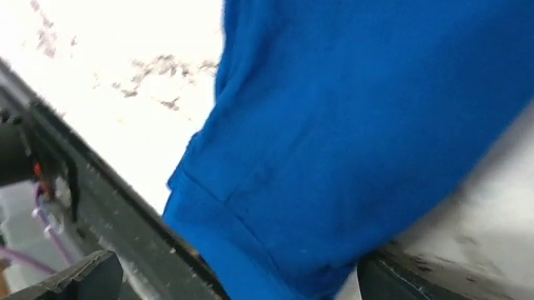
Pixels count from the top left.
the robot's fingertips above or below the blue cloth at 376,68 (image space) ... Below
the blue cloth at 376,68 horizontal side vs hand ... Right
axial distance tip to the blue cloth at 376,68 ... 1.3 centimeters
